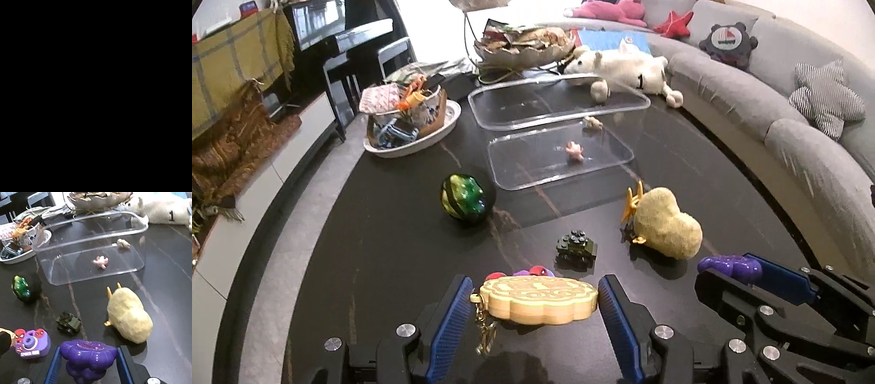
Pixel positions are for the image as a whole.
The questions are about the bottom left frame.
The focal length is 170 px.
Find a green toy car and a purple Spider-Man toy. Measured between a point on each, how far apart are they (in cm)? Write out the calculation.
Green toy car: at (69, 322), depth ≈ 25.5 cm
Purple Spider-Man toy: at (31, 342), depth ≈ 23.5 cm
Gap across the image ≈ 6.1 cm
Depth gap = 25.5 - 23.5 = 2.0 cm
Straight-line distance = sqrt(gap across the image^2 + depth gap^2) = sqrt(6.1^2 + 2.0^2) = 6.4 cm
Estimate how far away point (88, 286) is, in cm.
34.3
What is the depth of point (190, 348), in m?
0.206
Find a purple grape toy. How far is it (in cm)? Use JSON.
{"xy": [88, 356], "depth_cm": 10.2}
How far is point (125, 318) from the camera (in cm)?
21.2
